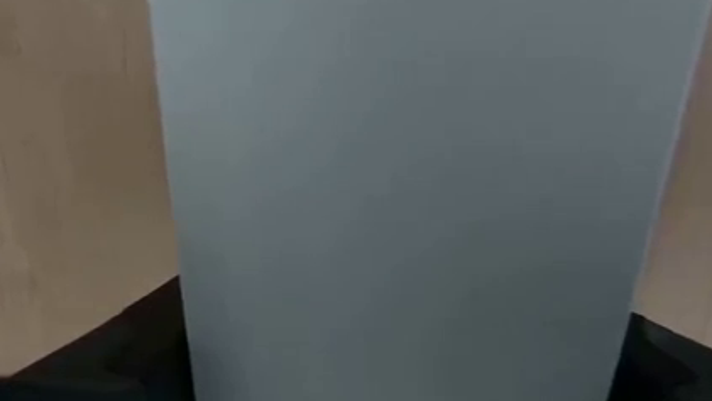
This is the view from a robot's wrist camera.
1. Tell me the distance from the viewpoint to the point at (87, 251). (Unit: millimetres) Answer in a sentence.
Measured from the camera, the point at (87, 251) is 124 mm away.
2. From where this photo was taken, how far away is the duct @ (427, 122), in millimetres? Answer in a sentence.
Measured from the camera, the duct @ (427, 122) is 58 mm away.
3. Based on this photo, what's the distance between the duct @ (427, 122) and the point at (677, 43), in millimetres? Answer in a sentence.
The distance separating the duct @ (427, 122) and the point at (677, 43) is roughly 25 mm.
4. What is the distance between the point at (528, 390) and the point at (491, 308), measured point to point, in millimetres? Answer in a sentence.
The point at (491, 308) lies at a distance from the point at (528, 390) of about 13 mm.
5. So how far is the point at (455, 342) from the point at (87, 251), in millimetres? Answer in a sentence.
Going straight from the point at (455, 342) to the point at (87, 251) covers 93 mm.
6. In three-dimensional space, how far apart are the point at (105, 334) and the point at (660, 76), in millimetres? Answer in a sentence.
The real-world distance between the point at (105, 334) and the point at (660, 76) is approximately 69 mm.
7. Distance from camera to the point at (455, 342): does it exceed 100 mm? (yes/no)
no
